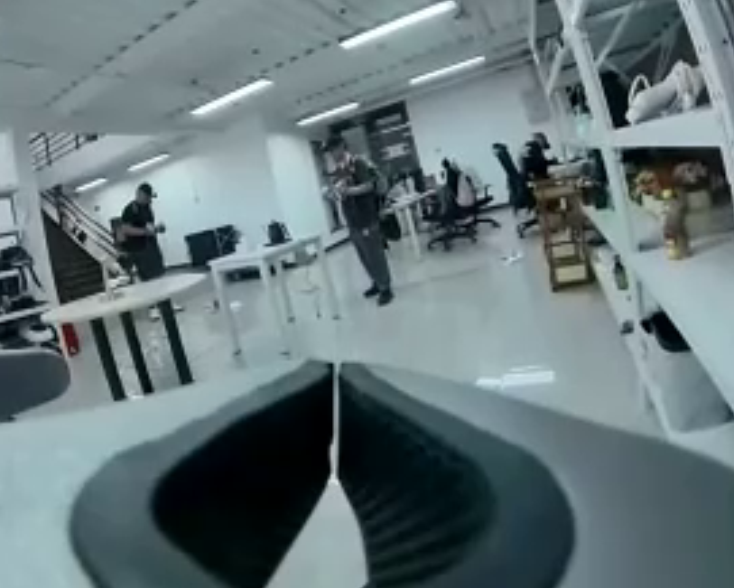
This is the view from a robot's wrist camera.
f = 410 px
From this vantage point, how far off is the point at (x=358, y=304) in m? 3.94 m.
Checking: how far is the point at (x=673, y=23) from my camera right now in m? 1.38 m.
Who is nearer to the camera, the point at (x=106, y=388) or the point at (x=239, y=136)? The point at (x=106, y=388).
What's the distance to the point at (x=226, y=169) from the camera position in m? 4.46 m.
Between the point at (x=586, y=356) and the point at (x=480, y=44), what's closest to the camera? The point at (x=586, y=356).
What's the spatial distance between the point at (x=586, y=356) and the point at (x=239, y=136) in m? 4.05 m.
